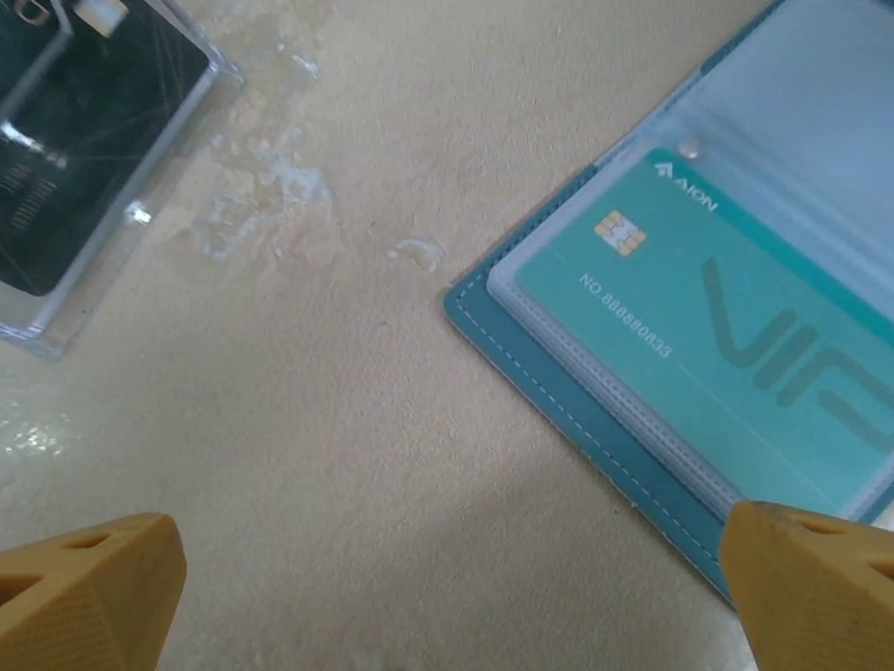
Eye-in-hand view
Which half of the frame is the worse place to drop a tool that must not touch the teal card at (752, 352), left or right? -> Right.
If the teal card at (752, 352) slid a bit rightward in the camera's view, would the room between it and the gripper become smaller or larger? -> Larger.
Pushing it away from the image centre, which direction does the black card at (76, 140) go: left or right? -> Left.
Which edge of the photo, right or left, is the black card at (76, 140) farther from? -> Right.
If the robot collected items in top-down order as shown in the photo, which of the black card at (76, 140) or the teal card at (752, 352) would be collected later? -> The teal card.
